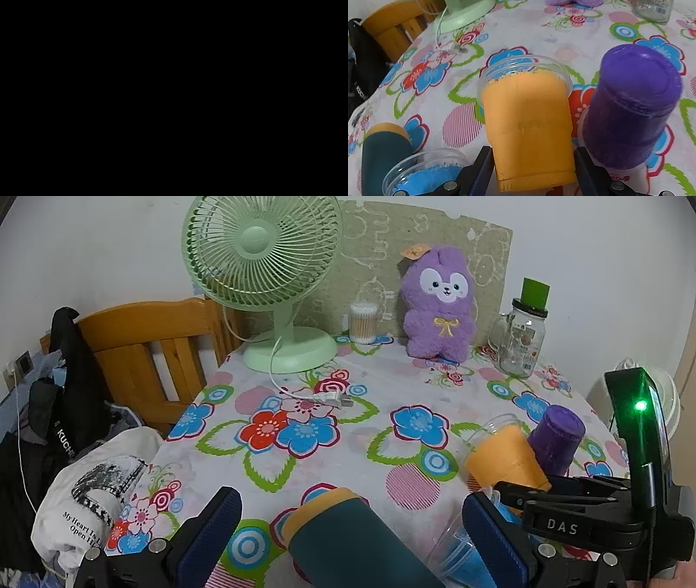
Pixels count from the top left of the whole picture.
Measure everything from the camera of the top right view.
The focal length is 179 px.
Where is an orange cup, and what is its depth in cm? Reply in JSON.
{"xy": [528, 127], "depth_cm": 10.2}
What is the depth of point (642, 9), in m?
0.24
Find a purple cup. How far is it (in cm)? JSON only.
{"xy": [634, 107], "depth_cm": 8.0}
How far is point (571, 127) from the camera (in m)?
0.12
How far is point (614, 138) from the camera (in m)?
0.10
